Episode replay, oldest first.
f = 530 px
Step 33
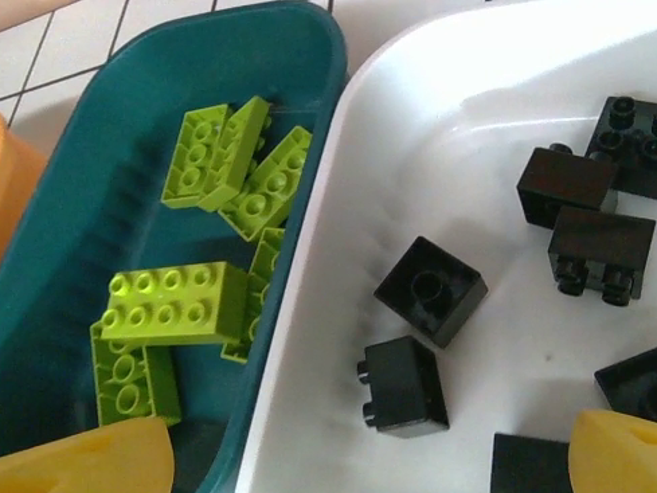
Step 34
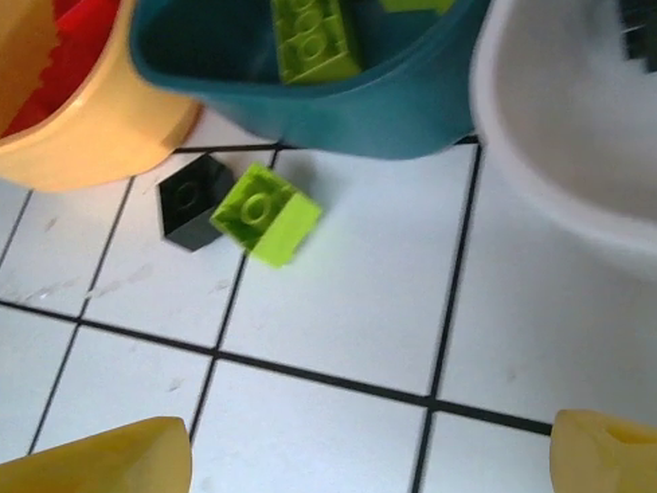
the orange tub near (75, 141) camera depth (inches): 10
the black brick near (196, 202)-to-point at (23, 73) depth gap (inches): 5
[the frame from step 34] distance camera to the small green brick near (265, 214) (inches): 8
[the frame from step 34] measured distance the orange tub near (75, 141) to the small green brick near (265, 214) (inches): 4
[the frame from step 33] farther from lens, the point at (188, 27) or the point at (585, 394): point at (188, 27)
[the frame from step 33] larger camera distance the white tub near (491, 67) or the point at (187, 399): point at (187, 399)
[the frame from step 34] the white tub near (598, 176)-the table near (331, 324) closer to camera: white tub
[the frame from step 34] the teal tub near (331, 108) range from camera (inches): 6
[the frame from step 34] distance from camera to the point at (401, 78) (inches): 6
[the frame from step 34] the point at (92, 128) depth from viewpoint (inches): 10
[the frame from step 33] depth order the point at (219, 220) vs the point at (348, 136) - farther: point at (219, 220)
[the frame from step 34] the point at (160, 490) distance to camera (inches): 3
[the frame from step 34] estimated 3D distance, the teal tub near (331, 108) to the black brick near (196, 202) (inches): 4
